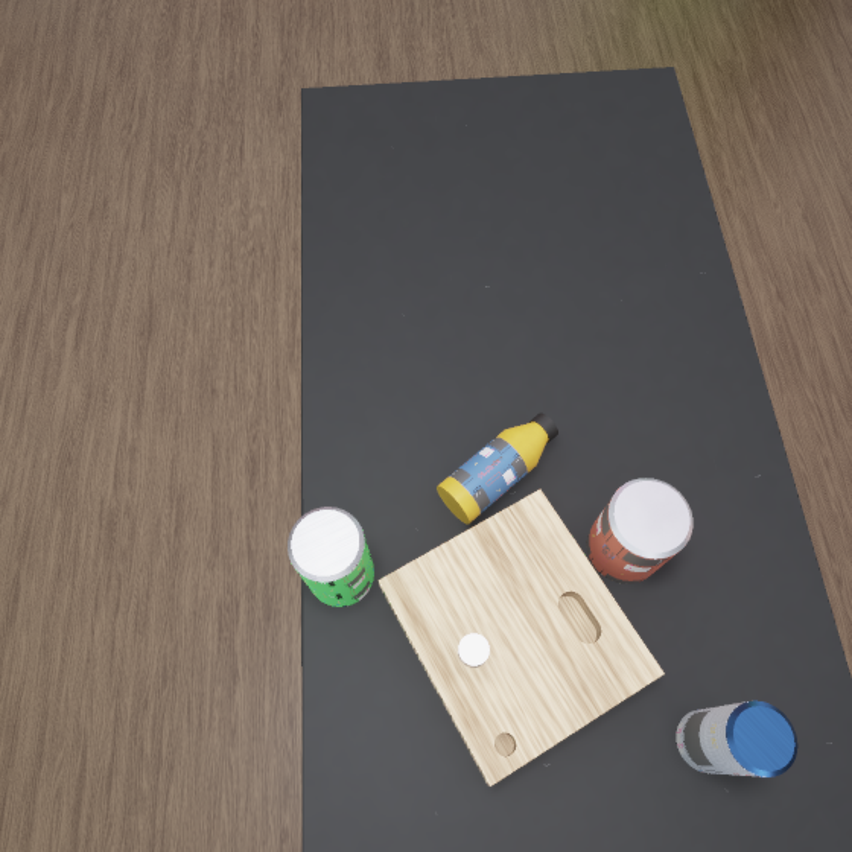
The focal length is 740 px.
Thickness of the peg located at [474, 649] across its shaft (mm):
28
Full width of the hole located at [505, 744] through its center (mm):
19
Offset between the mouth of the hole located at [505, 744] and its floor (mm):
21
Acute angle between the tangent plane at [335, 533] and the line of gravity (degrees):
90
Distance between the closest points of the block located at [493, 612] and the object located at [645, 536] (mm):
11
